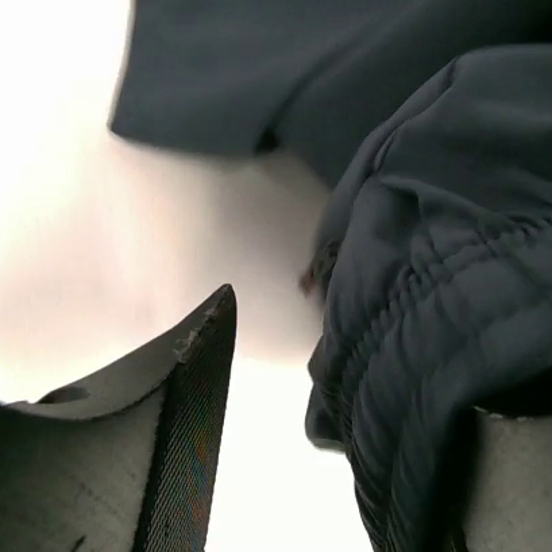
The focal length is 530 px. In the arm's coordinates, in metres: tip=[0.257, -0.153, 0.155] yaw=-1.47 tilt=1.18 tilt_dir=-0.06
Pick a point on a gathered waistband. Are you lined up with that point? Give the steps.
Gathered waistband: pixel (521, 215)
Where the gripper would land if lowered straight down: (208, 335)
Error right in the image ≈ 0.019 m
Error up in the image ≈ 0.006 m
Image right, in the arm's axes = (cos(yaw), sin(yaw)) = (cos(-1.47), sin(-1.47)) = (0.101, -0.995)
Image up, in the arm's axes = (-sin(yaw), cos(yaw)) = (0.995, 0.101)
Move = error right * image right + error up * image up = 0.019 * (0.101, -0.995) + 0.006 * (0.995, 0.101) = (0.008, -0.018) m
New position = tip + move = (0.257, -0.153) + (0.008, -0.018) = (0.265, -0.171) m
Distance to move = sqrt(0.008^2 + (-0.018)^2) = 0.01970 m
Lined up (within 0.02 m)? 0.01970 < 0.02, so yes
